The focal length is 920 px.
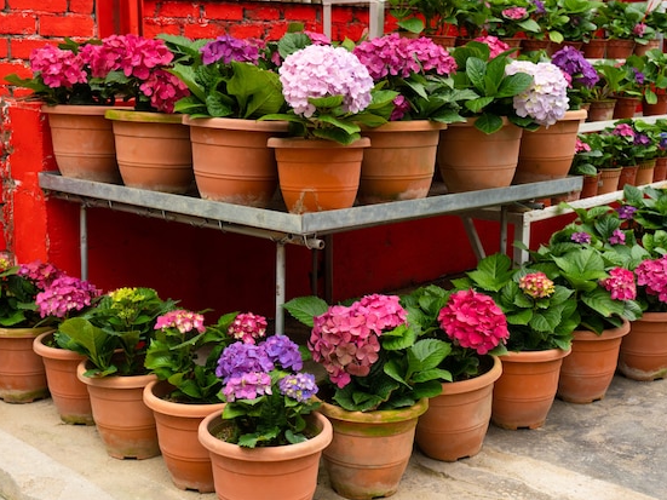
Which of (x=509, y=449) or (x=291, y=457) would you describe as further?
(x=509, y=449)

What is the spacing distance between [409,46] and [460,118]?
1.08 feet

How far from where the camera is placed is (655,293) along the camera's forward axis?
418 centimetres

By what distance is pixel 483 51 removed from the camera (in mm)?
3791

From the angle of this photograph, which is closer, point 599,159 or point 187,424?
point 187,424

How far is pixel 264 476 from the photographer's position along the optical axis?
273cm

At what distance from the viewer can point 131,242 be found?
4157 millimetres

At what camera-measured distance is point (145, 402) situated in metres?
3.07

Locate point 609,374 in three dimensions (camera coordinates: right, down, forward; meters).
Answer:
(1.20, 0.54, 4.00)

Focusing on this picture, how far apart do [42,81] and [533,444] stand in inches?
96.4

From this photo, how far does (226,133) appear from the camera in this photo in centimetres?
317

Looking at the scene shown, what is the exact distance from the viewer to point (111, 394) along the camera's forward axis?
3.24 m

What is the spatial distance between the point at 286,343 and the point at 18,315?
1.34 meters

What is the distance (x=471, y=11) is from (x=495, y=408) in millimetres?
2528

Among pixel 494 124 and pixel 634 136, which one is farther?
pixel 634 136

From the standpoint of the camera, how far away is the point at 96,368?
3294 millimetres

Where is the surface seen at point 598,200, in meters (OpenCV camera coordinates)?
(1.61, -0.30, 5.57)

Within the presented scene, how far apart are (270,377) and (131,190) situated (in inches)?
44.0

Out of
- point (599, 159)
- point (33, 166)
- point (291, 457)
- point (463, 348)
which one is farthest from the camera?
point (599, 159)

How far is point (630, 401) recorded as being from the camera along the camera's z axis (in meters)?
4.05

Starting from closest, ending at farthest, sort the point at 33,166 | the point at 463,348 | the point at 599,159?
the point at 463,348 < the point at 33,166 < the point at 599,159

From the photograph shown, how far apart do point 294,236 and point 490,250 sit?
3439 millimetres

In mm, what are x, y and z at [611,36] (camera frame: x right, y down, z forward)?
(1908, -1460, 6276)
